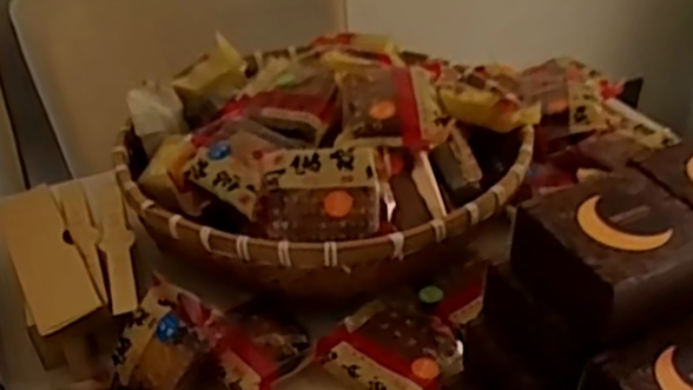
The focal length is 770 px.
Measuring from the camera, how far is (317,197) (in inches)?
22.58

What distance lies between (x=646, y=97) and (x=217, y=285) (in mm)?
1689

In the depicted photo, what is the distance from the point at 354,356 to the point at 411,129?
0.18 m

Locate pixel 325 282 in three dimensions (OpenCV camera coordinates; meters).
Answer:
(-0.015, 0.066, 0.571)

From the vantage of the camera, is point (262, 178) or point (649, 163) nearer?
point (649, 163)

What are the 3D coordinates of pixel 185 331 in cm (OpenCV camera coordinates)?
(-11.4, 9.8, 54.1)

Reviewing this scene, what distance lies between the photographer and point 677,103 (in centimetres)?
197.1

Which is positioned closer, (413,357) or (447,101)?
(413,357)

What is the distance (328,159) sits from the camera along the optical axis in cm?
58.1

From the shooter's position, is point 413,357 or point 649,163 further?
point 413,357

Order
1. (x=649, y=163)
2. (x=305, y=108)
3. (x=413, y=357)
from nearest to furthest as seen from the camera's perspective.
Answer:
(x=649, y=163)
(x=413, y=357)
(x=305, y=108)

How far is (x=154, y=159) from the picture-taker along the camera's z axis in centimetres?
66.4

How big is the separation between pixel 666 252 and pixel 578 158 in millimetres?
324

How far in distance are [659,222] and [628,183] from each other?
0.04m

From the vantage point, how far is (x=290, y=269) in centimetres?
56.7

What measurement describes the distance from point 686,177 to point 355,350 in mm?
251

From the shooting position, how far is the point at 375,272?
0.58 metres

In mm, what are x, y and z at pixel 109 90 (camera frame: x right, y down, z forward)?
(-317, -136, 1061)

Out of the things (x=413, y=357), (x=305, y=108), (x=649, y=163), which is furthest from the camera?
(x=305, y=108)

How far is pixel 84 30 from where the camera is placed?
1032 mm

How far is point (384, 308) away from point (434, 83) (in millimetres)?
190

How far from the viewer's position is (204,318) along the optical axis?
22.05 inches

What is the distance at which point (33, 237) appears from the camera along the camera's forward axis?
23.91 inches
